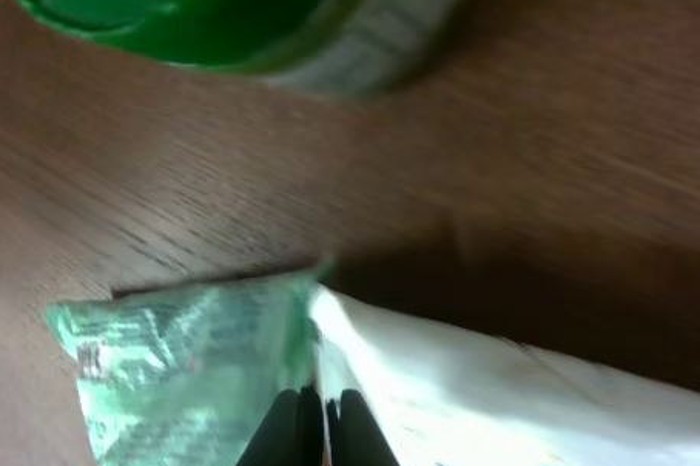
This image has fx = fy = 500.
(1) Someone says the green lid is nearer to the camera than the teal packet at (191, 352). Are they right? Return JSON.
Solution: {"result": "yes"}
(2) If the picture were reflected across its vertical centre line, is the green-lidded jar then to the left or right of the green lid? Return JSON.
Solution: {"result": "left"}
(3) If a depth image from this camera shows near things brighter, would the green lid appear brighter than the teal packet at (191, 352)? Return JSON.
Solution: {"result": "yes"}
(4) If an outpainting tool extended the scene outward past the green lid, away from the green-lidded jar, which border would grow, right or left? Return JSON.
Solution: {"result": "left"}
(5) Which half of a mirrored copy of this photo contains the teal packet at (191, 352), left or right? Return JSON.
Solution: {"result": "right"}
